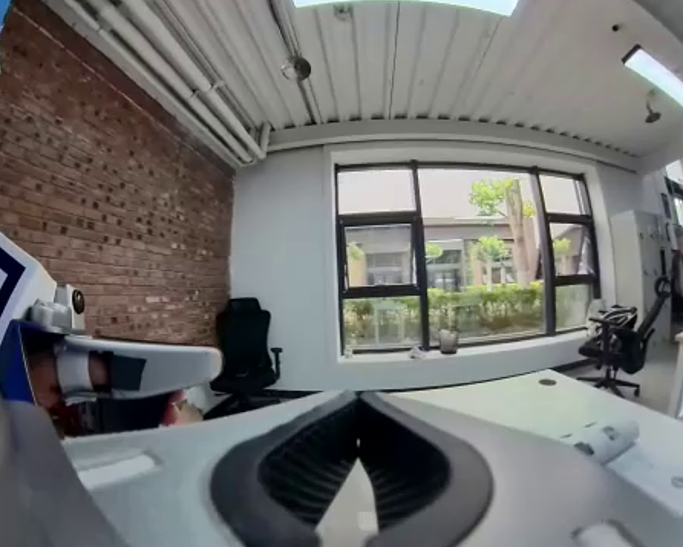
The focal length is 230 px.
quick check: pixel (x=248, y=98) or the table at (x=510, y=402) closer to cam? Reply in plain English. Pixel (x=248, y=98) and the table at (x=510, y=402) differ in depth, and the closer of them is the table at (x=510, y=402).
What distance separates pixel (x=325, y=146) from the table at (x=510, y=402) (cm)? Reply in plain English. The direct distance between pixel (x=325, y=146) and the table at (x=510, y=402) works out to 261cm.
If I'm looking through this camera, how far away is pixel (x=562, y=210) (cm)? Reply in plain English. The picture puts pixel (x=562, y=210) at a depth of 220cm.
Which is at a greater distance from the camera, pixel (x=205, y=173) or pixel (x=201, y=379)? Reply in plain English. Comparing pixel (x=201, y=379) and pixel (x=205, y=173), the more distant object is pixel (x=205, y=173).
Range to pixel (x=447, y=239) (cm)? Reply in plain English. The scene depth at pixel (x=447, y=239) is 239cm.
What's the depth of pixel (x=313, y=343) in this frame (cm)? Reply in plain English. By my estimate, pixel (x=313, y=343) is 223cm from the camera.
If I drew a straight line from pixel (x=313, y=343) to pixel (x=201, y=379), how long would it be (cm)? Reply in plain English. A string stretched from pixel (x=313, y=343) to pixel (x=201, y=379) would measure 220cm.
